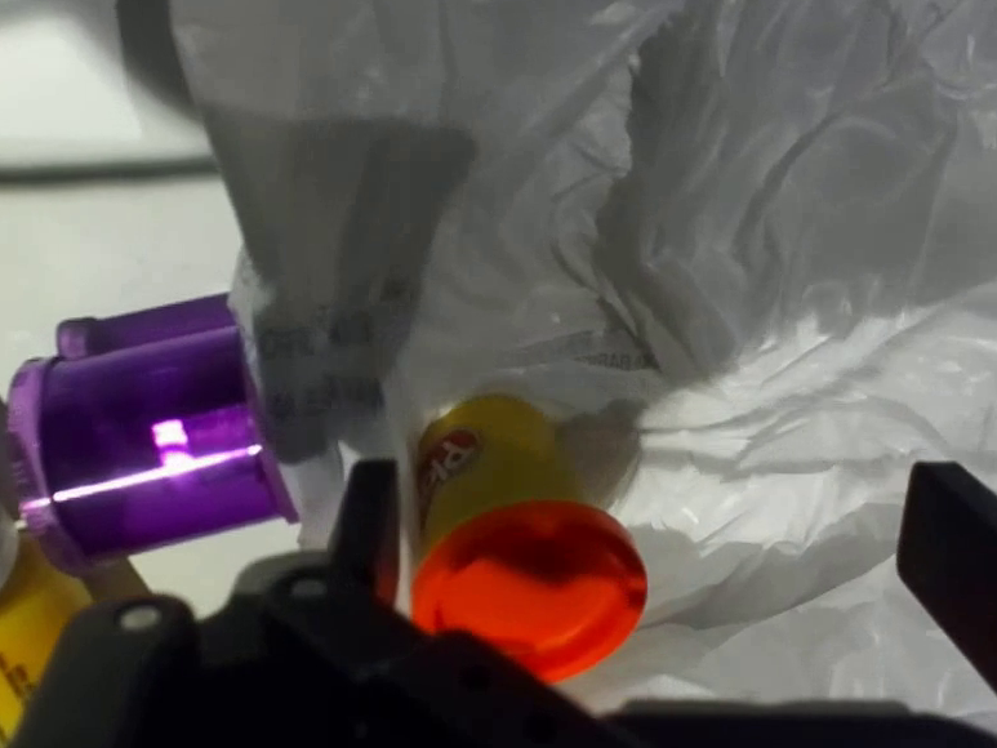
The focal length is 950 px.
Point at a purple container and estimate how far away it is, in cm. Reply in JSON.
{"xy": [151, 421], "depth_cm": 18.6}
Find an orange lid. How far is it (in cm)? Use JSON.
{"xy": [535, 590], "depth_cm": 20.0}
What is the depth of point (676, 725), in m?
0.09
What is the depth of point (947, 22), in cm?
20.7
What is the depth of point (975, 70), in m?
0.21
